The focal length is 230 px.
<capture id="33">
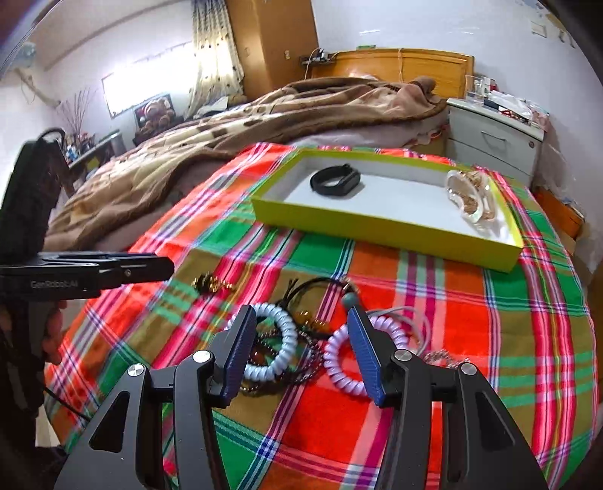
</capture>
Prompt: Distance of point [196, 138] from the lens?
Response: It's 80.7 centimetres away.

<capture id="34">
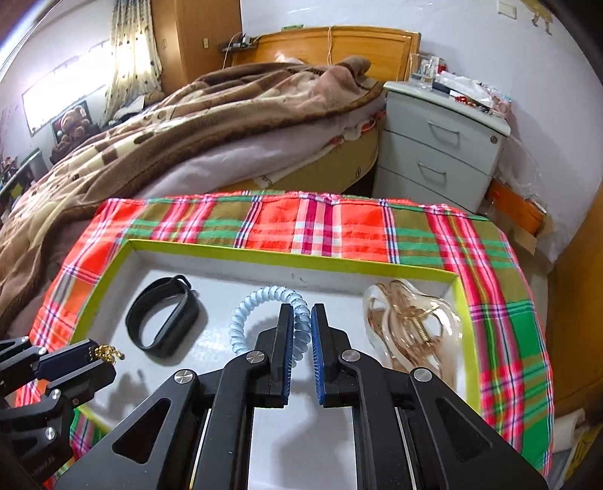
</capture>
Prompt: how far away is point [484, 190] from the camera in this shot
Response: I'd say 51.6 centimetres.

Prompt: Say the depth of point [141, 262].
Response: 18.6 centimetres.

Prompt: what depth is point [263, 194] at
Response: 24.9 centimetres from the camera.

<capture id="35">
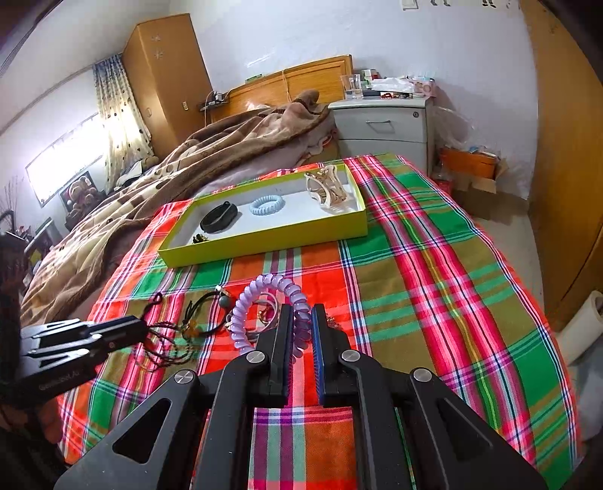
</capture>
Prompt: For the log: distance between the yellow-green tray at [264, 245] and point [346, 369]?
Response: I get 20.6 centimetres.

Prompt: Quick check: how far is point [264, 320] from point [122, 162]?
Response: That's roughly 272.4 centimetres.

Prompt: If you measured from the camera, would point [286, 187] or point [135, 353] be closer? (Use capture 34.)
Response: I'd say point [135, 353].

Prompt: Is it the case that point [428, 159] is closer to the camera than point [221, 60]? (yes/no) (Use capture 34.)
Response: Yes

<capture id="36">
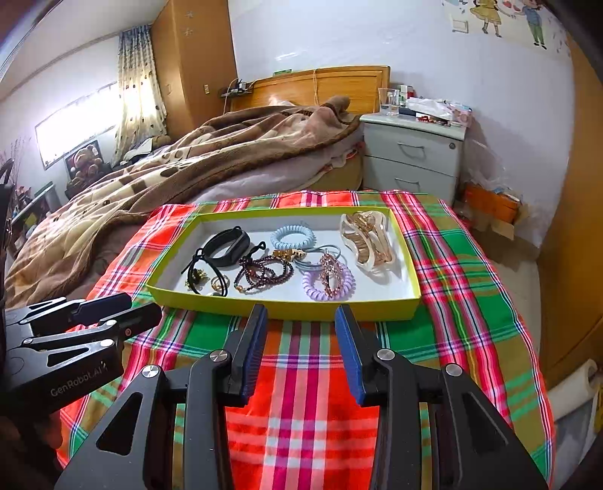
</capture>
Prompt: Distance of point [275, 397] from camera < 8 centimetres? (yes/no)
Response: No

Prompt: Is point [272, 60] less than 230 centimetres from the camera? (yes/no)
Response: Yes

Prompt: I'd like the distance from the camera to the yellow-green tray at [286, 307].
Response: 19.3 centimetres or so.

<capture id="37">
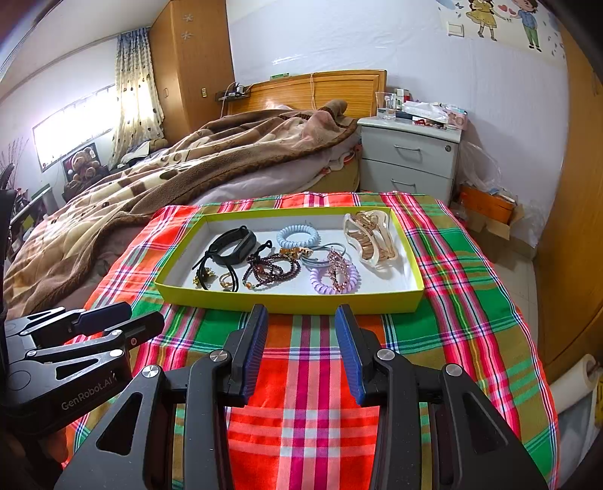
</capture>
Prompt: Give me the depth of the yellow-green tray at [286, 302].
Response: 20.4 centimetres, roughly.

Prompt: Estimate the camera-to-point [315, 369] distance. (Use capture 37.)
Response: Around 17.2 centimetres.

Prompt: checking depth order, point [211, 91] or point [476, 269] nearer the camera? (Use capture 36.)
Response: Closer: point [476, 269]

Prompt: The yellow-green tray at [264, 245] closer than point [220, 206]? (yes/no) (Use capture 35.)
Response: Yes

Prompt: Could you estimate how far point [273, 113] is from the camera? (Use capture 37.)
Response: Close to 122.9 centimetres.

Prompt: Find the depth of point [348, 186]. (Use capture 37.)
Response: Depth: 91.9 centimetres.

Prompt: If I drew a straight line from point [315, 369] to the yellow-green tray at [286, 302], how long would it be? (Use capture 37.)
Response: Around 6.5 centimetres.

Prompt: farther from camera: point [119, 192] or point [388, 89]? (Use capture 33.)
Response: Point [388, 89], by depth.

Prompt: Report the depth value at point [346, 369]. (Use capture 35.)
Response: It's 7.3 centimetres away.

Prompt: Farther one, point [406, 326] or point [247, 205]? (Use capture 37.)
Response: I think point [247, 205].

